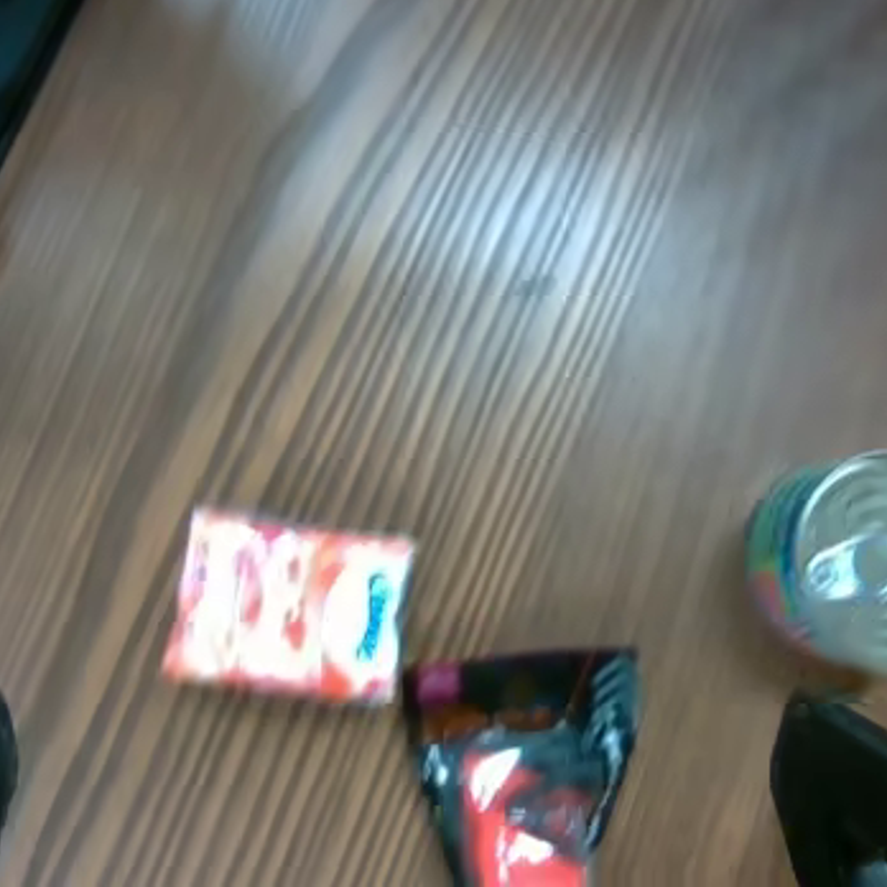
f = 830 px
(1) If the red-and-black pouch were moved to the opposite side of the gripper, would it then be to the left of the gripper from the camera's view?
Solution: Yes.
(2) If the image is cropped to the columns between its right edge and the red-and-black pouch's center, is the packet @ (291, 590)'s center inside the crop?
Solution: No.
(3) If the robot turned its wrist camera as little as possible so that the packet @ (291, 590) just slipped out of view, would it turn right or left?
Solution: Right.
